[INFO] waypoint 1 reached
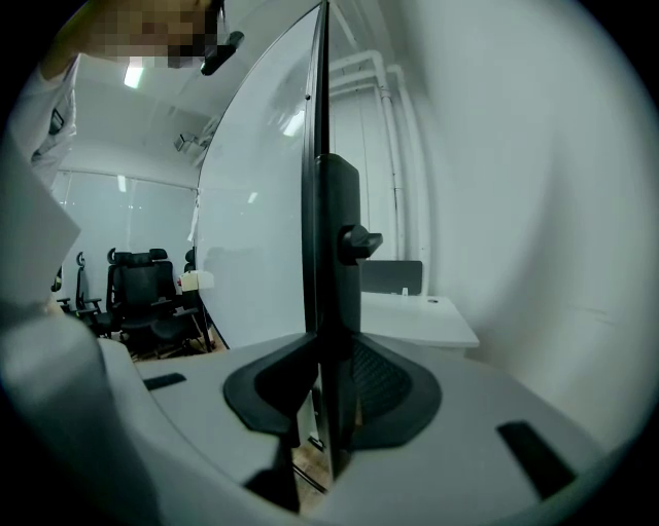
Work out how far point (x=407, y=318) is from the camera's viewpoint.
~28.7 inches.
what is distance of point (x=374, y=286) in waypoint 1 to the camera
~47.3 inches.
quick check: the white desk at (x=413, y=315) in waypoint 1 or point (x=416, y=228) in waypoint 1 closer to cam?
The white desk at (x=413, y=315) in waypoint 1.
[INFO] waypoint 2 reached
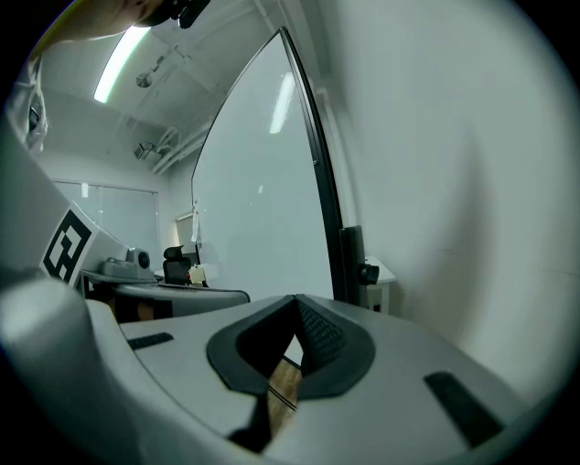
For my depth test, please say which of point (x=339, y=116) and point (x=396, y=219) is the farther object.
Point (x=339, y=116).
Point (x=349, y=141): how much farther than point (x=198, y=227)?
~23.1 inches.
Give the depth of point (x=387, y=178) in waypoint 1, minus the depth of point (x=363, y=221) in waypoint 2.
-10.5 inches.
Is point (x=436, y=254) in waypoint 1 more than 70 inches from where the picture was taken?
No.
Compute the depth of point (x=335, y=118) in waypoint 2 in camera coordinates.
~60.6 inches.
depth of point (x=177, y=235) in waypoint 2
~109.1 inches.
